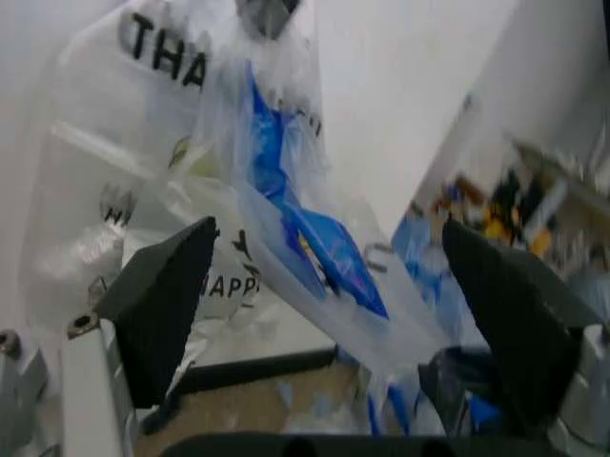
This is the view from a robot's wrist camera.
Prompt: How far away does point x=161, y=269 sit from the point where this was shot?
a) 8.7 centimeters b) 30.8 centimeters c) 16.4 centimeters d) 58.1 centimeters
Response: a

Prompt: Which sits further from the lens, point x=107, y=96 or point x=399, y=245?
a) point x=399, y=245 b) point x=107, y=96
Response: a

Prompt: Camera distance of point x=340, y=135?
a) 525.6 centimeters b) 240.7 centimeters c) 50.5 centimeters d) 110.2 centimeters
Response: c

